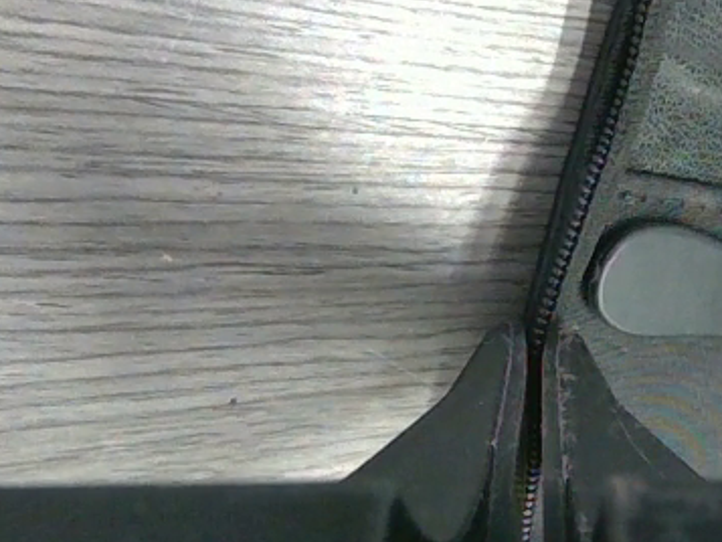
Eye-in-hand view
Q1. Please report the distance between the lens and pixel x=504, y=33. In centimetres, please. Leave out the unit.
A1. 12.8

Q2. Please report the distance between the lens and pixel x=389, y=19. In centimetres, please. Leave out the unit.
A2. 12.1

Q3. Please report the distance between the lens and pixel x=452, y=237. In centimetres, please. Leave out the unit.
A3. 14.0

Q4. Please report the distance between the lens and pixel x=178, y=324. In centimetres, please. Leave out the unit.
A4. 12.9

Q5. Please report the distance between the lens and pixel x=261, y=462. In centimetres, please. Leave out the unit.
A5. 14.4

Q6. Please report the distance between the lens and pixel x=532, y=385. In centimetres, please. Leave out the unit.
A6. 14.3

